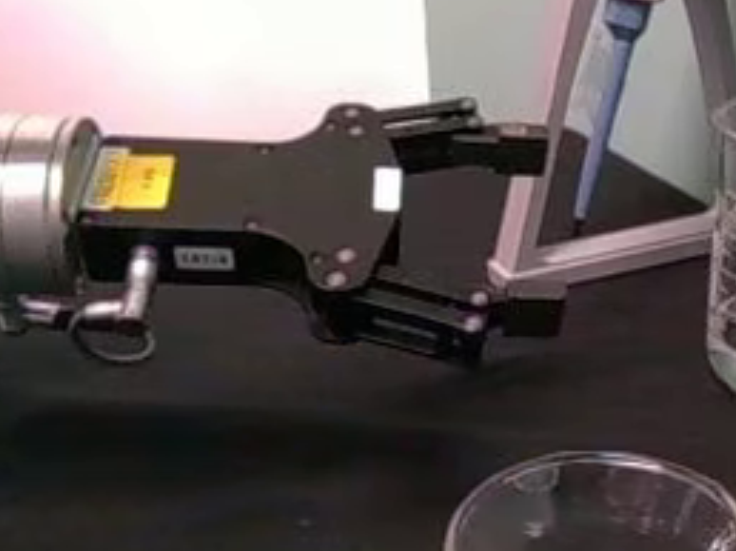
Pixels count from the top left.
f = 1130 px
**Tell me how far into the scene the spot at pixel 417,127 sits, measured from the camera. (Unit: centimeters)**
The spot at pixel 417,127 sits about 38.6cm away.

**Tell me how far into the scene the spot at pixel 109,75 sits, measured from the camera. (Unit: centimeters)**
The spot at pixel 109,75 sits about 104.6cm away.

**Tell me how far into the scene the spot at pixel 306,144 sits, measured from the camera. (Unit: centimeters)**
The spot at pixel 306,144 sits about 37.4cm away.

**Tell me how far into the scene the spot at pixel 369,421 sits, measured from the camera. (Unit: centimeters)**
The spot at pixel 369,421 sits about 47.6cm away.

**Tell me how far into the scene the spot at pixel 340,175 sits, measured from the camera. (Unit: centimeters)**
The spot at pixel 340,175 sits about 36.5cm away.

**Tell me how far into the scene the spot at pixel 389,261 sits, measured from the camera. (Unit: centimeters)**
The spot at pixel 389,261 sits about 35.3cm away.

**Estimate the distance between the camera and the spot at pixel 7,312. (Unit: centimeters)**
That's 39.7cm.

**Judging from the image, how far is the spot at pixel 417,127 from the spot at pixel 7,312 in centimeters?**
Best guess: 15.0cm.

